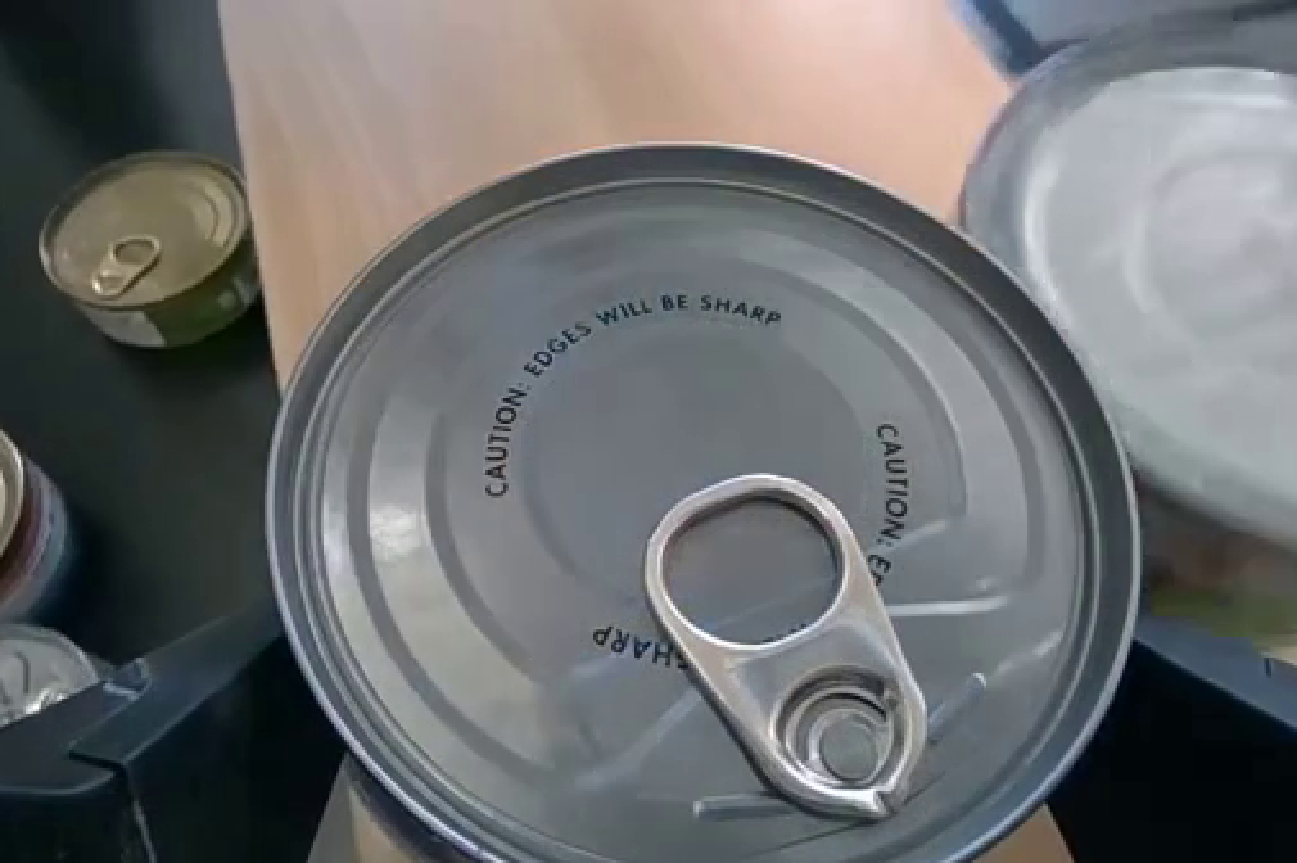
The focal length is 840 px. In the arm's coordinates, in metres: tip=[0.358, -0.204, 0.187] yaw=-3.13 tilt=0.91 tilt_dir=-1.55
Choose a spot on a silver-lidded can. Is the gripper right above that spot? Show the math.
Silver-lidded can: pixel (692, 514)
Spot straight below the gripper: (692, 605)
Error right in the picture ≈ -0.002 m
Error up in the picture ≈ -0.001 m
Picture right, in the arm's axes = (cos(yaw), sin(yaw)) = (cos(-3.13), sin(-3.13)) = (-1.000, -0.012)
Picture up, in the arm's axes = (-sin(yaw), cos(yaw)) = (0.012, -1.000)
Move = error right · picture right + error up · picture up = -0.002 · (-1.000, -0.012) + (-0.001) · (0.012, -1.000) = (0.002, 0.001) m
New position = tip + move = (0.358, -0.204) + (0.002, 0.001) = (0.360, -0.203) m
Length of the move = √(0.002² + 0.001²) = 0.002 m
Lined up (within 0.02 m)? 0.002 < 0.02, so yes
